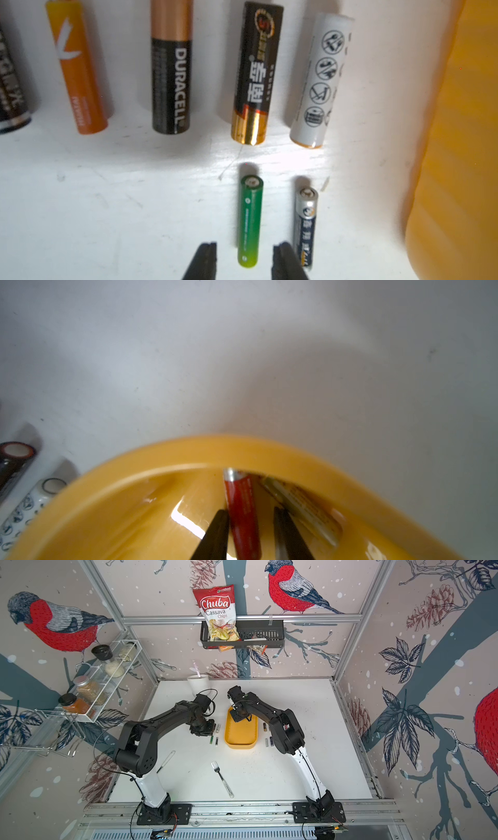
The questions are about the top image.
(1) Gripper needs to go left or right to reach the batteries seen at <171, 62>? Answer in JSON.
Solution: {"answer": "left"}
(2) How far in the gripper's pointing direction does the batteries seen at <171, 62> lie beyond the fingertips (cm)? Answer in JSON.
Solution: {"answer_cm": 2.2}
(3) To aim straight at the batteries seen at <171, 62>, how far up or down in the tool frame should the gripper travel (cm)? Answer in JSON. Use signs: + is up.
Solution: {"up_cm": 5.9}
